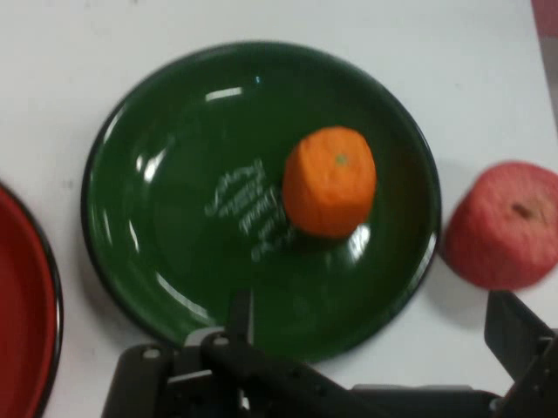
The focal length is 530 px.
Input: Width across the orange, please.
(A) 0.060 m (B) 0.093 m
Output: A
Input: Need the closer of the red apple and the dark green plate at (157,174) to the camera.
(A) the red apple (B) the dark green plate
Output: A
